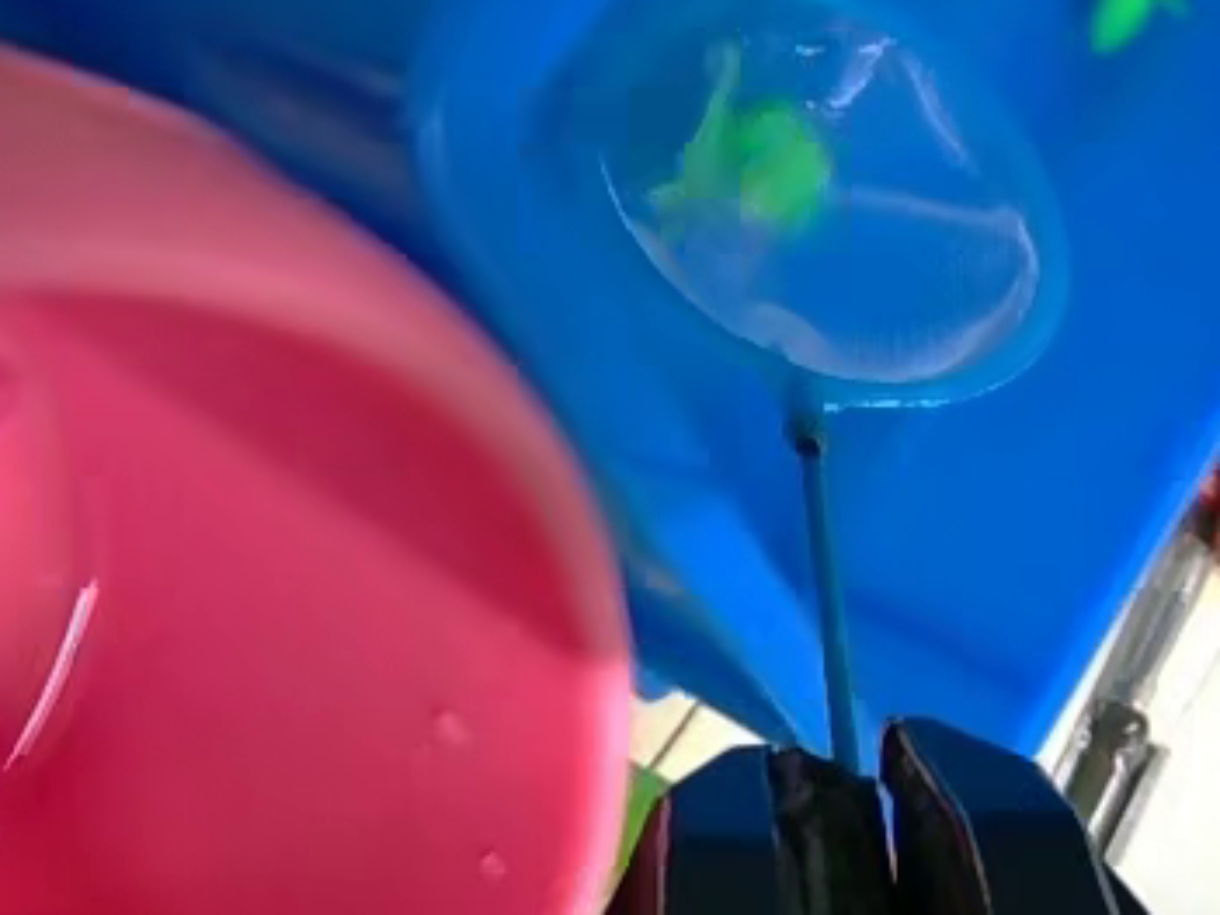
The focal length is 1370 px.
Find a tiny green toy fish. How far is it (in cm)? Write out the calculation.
Location: (759, 158)
Edge pixels: (697, 128), (826, 196)
Span in the image = sqrt((826 - 697)^2 + (196 - 128)^2) = 146 px
Real span ≈ 2.0 cm
Depth = focal length * real span / span in the image = 1370 * 2.0 / 146 = 18.8 cm
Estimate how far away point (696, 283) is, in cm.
17.2
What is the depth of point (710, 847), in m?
0.074
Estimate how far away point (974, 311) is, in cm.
19.1
